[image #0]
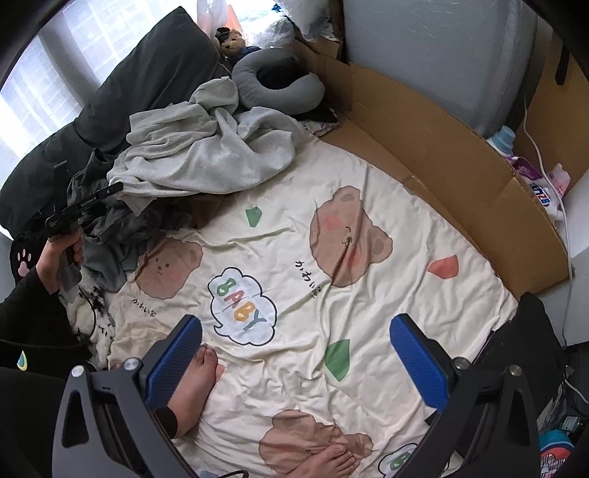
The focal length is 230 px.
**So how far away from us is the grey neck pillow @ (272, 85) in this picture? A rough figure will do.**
~553 millimeters

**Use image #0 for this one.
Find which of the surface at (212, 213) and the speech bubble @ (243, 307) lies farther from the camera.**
the surface at (212, 213)

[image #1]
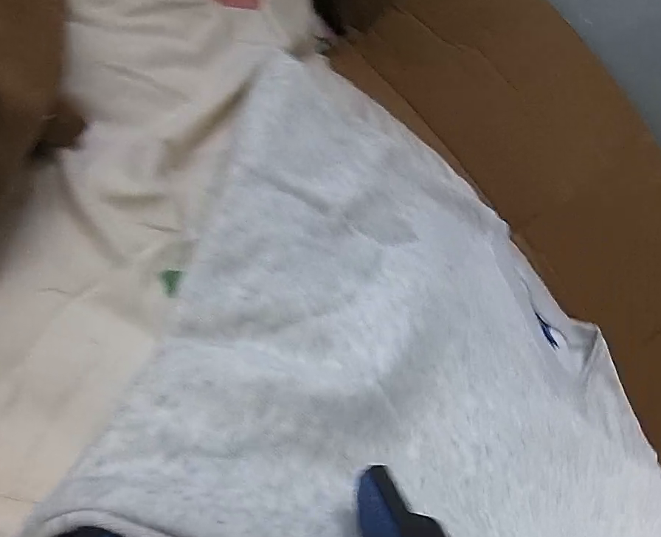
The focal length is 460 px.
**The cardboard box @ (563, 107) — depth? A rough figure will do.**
~481 millimeters

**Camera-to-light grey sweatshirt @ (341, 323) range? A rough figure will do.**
~187 millimeters

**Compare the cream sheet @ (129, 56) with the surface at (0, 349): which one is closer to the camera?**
the surface at (0, 349)

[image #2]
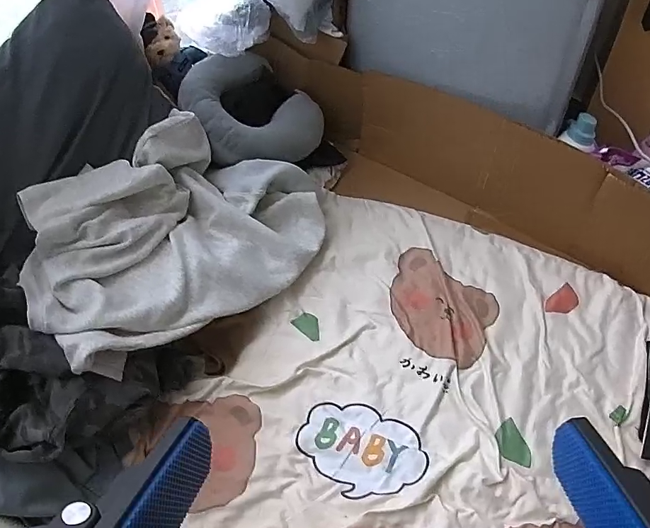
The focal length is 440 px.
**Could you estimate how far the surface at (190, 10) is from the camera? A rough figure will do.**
~792 millimeters

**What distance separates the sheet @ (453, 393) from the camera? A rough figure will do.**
~609 millimeters

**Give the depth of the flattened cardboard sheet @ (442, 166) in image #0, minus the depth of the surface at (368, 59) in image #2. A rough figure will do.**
-398 millimeters

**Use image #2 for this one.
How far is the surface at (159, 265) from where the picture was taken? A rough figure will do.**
~624 millimeters

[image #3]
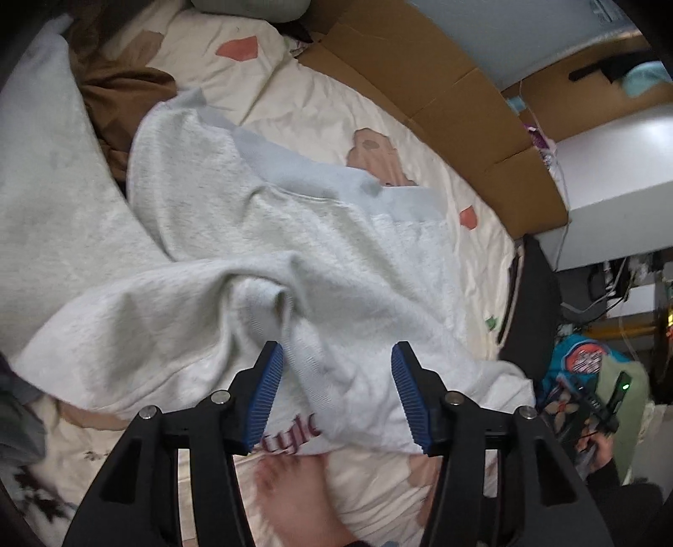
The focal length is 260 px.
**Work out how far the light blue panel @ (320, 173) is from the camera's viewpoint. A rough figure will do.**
~339 millimeters

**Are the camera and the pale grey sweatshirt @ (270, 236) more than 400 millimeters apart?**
no

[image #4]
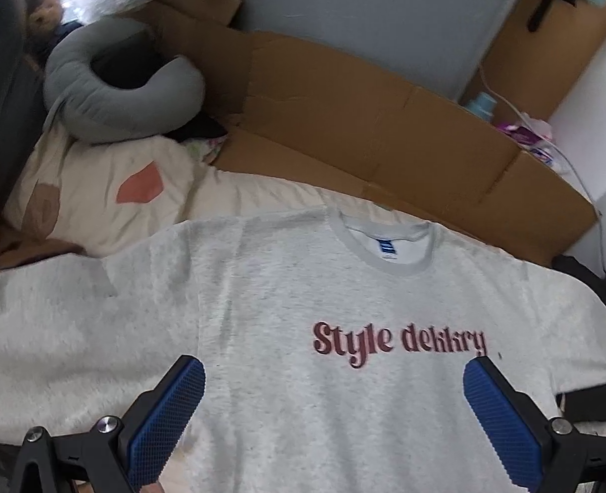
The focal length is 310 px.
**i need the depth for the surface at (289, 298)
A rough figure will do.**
~381 millimeters

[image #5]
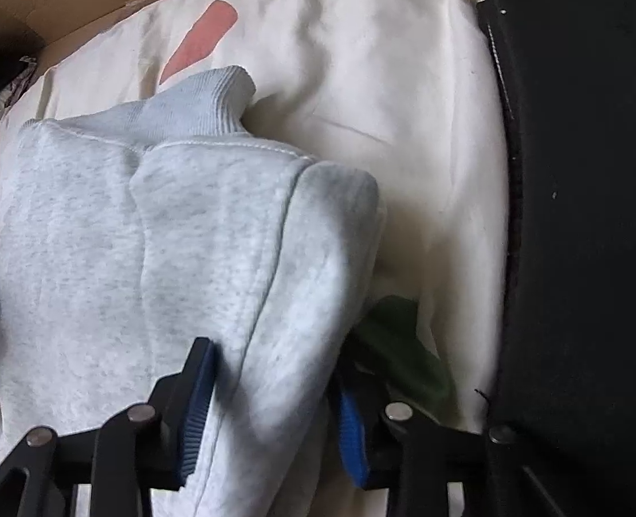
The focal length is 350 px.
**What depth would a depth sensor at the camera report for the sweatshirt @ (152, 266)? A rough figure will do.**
~129 millimeters

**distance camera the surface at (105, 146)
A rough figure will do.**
~146 millimeters

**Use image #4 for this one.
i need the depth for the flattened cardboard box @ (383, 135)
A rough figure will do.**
~522 millimeters

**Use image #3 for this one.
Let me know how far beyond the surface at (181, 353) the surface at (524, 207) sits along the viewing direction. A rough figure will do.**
~324 millimeters

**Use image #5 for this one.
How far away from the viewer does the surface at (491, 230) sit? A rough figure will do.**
~113 millimeters

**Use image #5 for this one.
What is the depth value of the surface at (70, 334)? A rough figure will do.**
~148 millimeters

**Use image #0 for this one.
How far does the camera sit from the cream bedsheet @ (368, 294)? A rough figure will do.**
~414 millimeters

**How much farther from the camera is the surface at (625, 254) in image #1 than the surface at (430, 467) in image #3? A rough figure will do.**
133 millimeters

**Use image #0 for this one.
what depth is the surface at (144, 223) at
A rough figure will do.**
~465 millimeters

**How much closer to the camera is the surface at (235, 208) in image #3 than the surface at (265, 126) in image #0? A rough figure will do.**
283 millimeters

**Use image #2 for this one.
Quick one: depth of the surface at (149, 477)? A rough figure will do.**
~87 millimeters

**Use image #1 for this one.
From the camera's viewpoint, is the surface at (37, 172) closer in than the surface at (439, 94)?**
yes

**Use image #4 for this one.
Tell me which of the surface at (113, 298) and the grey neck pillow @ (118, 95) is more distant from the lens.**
the grey neck pillow @ (118, 95)

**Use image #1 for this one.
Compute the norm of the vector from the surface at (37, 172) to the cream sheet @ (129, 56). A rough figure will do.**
~95 millimeters

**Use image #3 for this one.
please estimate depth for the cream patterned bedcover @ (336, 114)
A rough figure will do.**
~379 millimeters

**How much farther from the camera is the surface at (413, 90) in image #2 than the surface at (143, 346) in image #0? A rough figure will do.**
372 millimeters

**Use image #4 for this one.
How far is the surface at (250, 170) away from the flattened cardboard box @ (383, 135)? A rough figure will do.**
~249 millimeters

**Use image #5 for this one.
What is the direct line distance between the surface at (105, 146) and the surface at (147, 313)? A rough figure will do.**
~89 millimeters

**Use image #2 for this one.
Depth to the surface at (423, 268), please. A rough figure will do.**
~755 millimeters

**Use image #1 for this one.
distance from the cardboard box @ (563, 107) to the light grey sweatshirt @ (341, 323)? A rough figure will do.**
~464 millimeters

